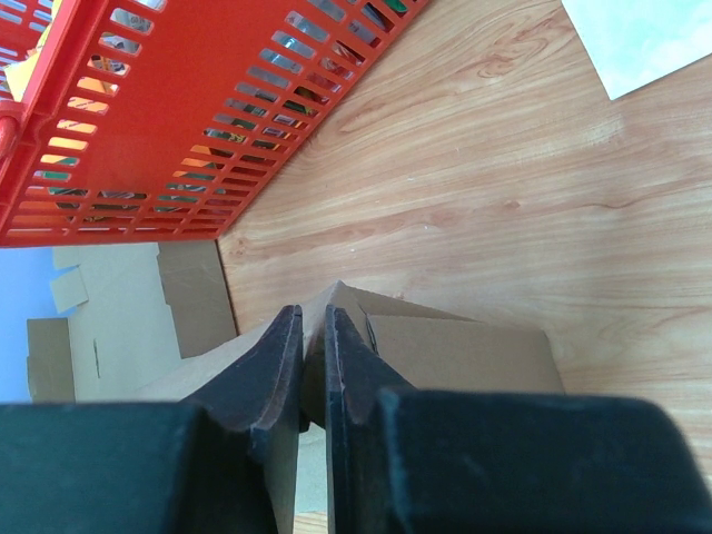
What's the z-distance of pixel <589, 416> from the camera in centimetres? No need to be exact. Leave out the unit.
3
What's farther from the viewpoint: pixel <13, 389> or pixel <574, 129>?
pixel <13, 389>
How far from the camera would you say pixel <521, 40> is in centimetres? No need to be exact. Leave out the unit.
33
